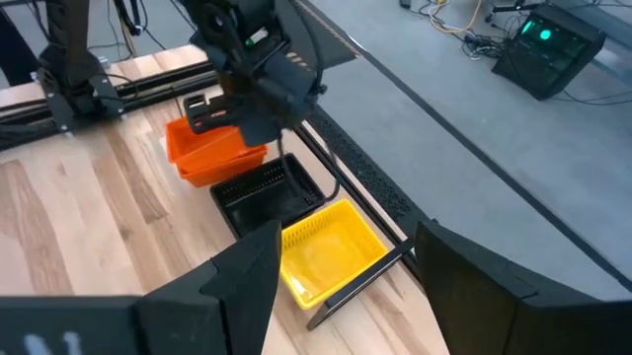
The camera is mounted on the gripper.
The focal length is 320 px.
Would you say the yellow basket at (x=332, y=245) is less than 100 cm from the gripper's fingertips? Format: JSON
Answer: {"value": true}
